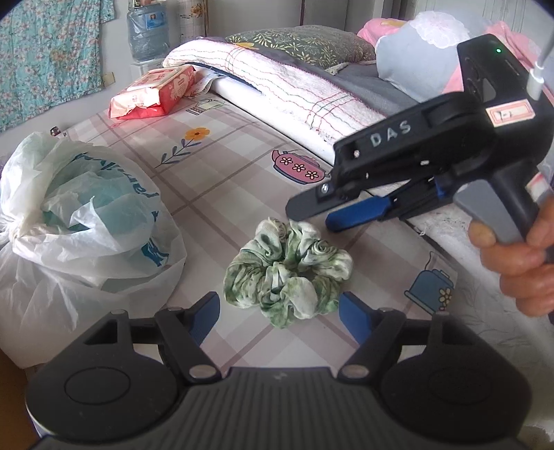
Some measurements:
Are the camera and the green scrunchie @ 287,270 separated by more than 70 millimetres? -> yes
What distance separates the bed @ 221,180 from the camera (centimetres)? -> about 27.1 centimetres
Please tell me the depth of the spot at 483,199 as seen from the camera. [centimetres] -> about 10.8 centimetres
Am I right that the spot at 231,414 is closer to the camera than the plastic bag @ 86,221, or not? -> yes
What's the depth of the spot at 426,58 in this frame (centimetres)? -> about 31.3 centimetres
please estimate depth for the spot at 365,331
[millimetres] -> about 99 millimetres
